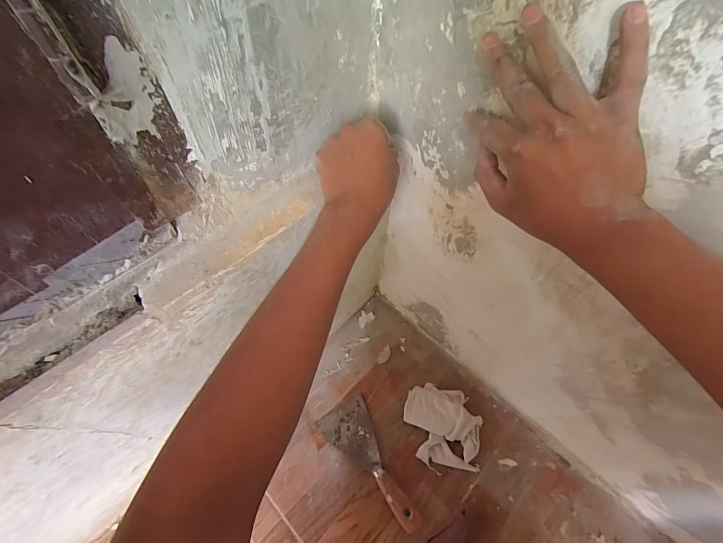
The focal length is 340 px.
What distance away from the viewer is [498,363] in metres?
0.52

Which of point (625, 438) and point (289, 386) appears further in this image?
point (625, 438)

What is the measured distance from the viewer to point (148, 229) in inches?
10.88

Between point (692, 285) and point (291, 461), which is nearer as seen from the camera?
point (692, 285)

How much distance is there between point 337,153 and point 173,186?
145mm

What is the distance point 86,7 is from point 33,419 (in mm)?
283

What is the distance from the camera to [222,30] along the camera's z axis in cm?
23.3

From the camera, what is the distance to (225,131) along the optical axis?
0.28 m

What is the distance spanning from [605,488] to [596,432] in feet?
0.42

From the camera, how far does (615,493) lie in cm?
49.6

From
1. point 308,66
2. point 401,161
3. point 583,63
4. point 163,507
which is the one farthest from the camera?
point 401,161

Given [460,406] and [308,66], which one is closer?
[308,66]

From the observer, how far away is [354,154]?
0.32 meters

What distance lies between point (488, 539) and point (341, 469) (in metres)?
0.22

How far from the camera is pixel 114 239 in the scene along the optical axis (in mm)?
260

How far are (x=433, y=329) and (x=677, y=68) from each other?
465mm

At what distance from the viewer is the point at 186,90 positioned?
238 mm

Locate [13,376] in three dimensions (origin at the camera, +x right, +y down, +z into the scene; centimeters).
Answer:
(-27.0, 8.1, 26.4)

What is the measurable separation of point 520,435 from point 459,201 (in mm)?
402

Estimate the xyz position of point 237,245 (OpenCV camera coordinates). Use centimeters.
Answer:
(-11.8, -2.4, 32.4)

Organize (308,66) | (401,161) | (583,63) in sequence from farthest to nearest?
(401,161)
(308,66)
(583,63)

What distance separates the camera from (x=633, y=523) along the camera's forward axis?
47.8 cm

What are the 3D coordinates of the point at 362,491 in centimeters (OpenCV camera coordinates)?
(0.1, 32.3, 50.1)
